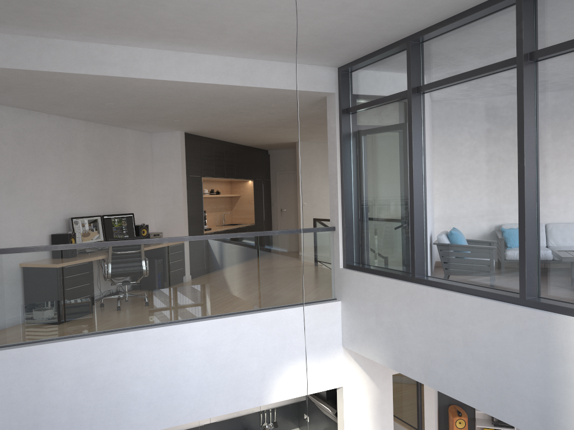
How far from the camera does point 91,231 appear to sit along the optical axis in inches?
285

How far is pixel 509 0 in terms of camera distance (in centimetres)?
382

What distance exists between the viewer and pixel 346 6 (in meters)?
3.98

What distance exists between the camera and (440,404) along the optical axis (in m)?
8.90

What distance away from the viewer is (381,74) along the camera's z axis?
17.7ft

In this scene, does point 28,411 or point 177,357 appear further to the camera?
point 177,357

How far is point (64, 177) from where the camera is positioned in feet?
22.9

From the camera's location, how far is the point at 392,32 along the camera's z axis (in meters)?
4.68

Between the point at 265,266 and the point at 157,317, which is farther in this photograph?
the point at 265,266

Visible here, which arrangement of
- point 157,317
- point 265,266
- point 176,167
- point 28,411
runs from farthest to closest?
point 176,167 → point 265,266 → point 157,317 → point 28,411

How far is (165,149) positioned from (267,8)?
5363 millimetres

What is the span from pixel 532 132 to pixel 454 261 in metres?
1.36

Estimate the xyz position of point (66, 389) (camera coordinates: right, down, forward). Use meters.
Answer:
(-2.07, 1.64, 4.66)

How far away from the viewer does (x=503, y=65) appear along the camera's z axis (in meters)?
3.92

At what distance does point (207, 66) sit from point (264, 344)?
308cm

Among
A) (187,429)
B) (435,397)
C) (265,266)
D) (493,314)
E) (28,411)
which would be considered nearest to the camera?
(493,314)

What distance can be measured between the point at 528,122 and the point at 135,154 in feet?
21.5

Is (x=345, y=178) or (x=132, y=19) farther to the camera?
(x=345, y=178)

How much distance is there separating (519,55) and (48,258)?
4390 mm

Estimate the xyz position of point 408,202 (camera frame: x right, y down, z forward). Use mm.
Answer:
(1247, -123, 5086)

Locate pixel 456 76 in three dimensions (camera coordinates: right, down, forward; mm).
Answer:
(1486, -1211, 4355)

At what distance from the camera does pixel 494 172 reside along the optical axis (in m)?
4.12

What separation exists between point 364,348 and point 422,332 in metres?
1.04
